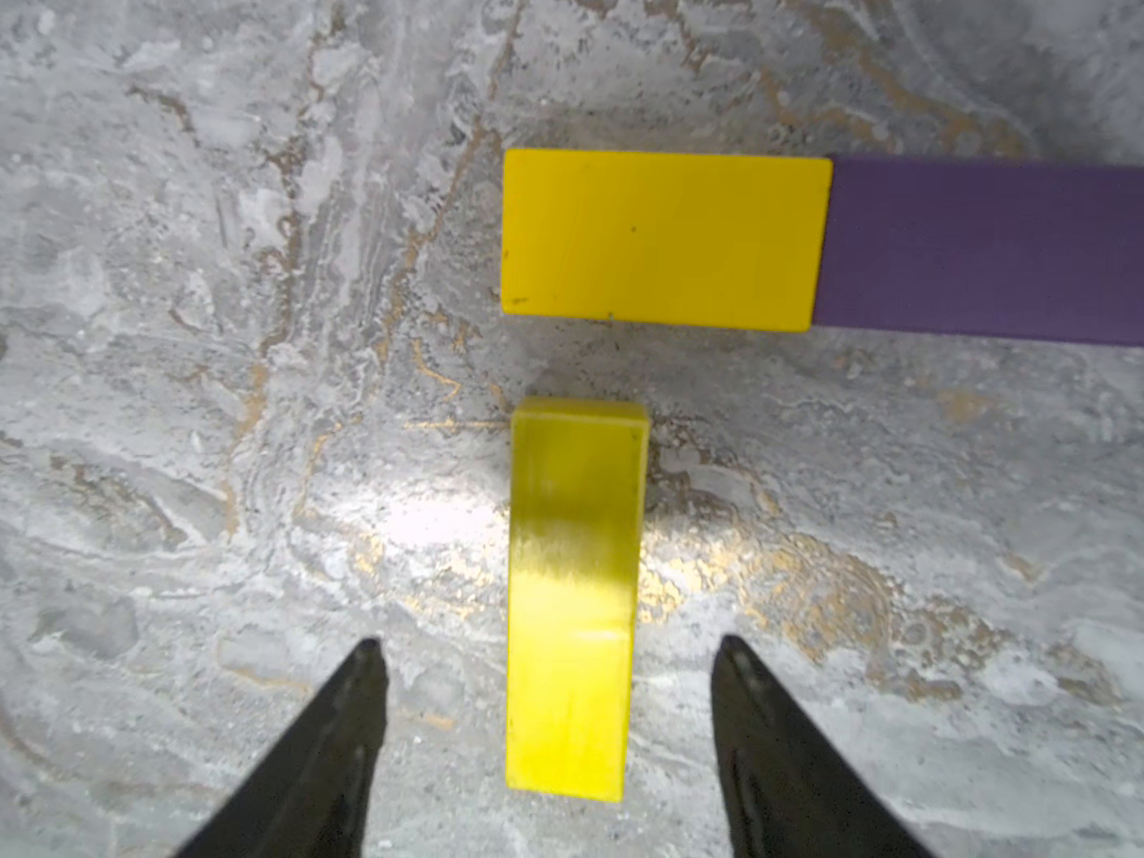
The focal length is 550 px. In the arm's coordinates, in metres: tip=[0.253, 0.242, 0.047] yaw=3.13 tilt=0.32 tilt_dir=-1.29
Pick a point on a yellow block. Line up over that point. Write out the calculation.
Yellow block: at (576, 601)
Going straight down, the gripper lands at: (568, 586)
Offset right in the image ≈ 0.002 m
Offset up in the image ≈ -0.004 m
Image right, in the arm's axes = (cos(yaw), sin(yaw)) = (cos(3.13), sin(3.13)) = (-1.000, 0.012)
Image up, in the arm's axes = (-sin(yaw), cos(yaw)) = (-0.012, -1.000)
Move = offset right · image right + offset up · image up = 0.002 · (-1.000, 0.012) + (-0.004) · (-0.012, -1.000) = (-0.002, 0.004) m
New position = tip + move = (0.253, 0.242) + (-0.002, 0.004) = (0.251, 0.246) m
Distance to move = √((-0.002)² + 0.004²) = 0.004 m
Lined up before the move (within 0.02 m)? 0.004 < 0.02, so yes
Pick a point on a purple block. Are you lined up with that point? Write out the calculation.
Purple block: at (995, 250)
Going straight down, the gripper lands at: (568, 586)
Offset right in the image ≈ 0.077 m
Offset up in the image ≈ 0.068 m
Image right, in the arm's axes = (cos(yaw), sin(yaw)) = (cos(3.13), sin(3.13)) = (-1.000, 0.012)
Image up, in the arm's axes = (-sin(yaw), cos(yaw)) = (-0.012, -1.000)
Move = offset right · image right + offset up · image up = 0.077 · (-1.000, 0.012) + 0.068 · (-0.012, -1.000) = (-0.078, -0.067) m
New position = tip + move = (0.253, 0.242) + (-0.078, -0.067) = (0.175, 0.175) m
Distance to move = √((-0.078)² + (-0.067)²) = 0.103 m
Lined up (within 0.02 m)? 0.103 ≥ 0.02, so no
